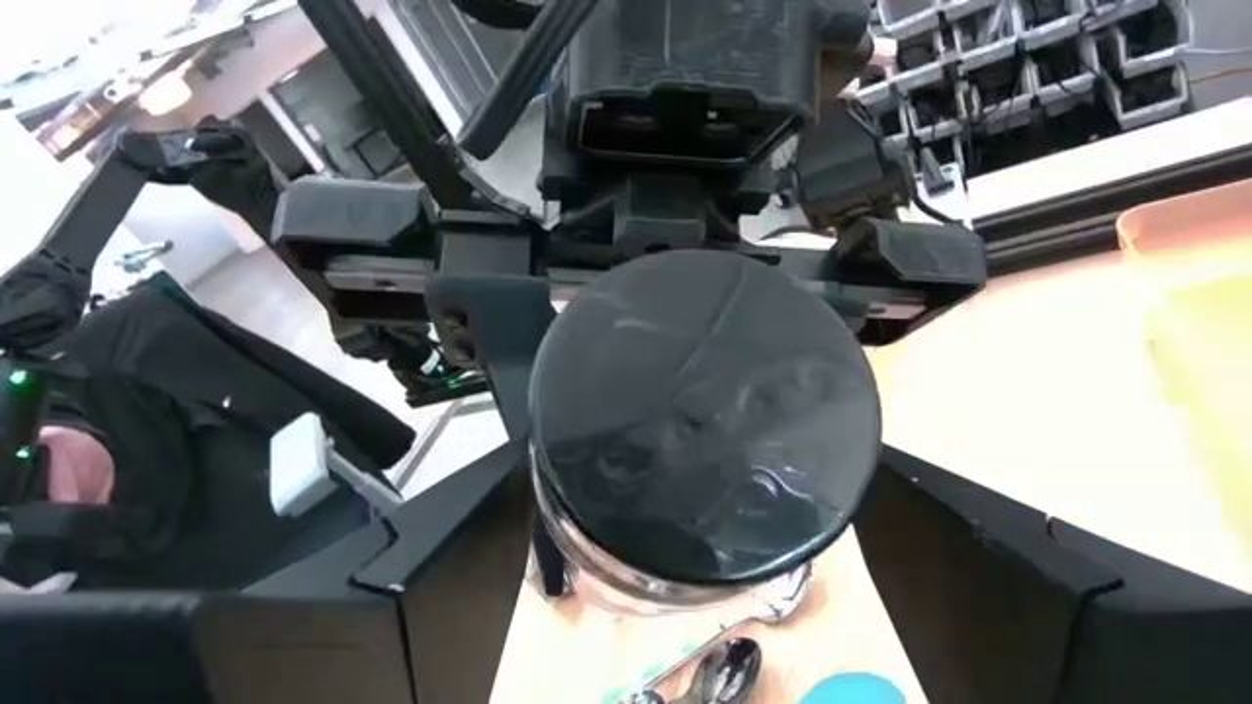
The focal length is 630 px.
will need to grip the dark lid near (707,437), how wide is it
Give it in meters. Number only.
0.04

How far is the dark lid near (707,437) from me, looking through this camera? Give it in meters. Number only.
0.08

